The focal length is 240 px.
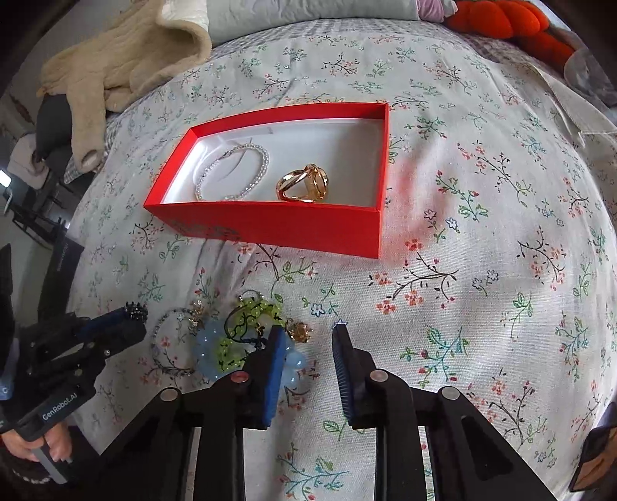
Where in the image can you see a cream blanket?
(127,65)

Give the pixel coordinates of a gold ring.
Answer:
(304, 185)

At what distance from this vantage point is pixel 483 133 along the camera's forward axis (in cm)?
15.9

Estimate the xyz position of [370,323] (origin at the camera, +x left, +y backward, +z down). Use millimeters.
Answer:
(-38, -141, 32)

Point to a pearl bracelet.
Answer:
(231,173)

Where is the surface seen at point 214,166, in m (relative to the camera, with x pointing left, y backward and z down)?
(0.081, -0.177, -0.090)

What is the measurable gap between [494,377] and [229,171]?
0.241 meters

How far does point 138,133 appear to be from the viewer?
1.277ft

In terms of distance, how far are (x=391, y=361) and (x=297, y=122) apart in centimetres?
17.6

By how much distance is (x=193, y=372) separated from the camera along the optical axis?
0.159 meters

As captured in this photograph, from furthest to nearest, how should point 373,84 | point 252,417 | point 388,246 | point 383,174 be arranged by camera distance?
1. point 373,84
2. point 388,246
3. point 383,174
4. point 252,417

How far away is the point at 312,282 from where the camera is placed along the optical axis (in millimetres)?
153

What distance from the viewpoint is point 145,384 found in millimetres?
160

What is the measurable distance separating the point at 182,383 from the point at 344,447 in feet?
0.437

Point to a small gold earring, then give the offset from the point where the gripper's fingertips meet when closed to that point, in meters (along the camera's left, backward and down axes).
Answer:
(299, 331), offset (0.008, -0.019, 0.002)

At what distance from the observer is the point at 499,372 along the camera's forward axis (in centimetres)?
10.7

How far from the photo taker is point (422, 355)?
0.123m

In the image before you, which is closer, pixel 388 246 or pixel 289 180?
pixel 289 180

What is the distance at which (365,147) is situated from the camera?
0.438ft

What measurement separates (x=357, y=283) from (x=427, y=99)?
23.5 centimetres

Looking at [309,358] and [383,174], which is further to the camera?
[309,358]
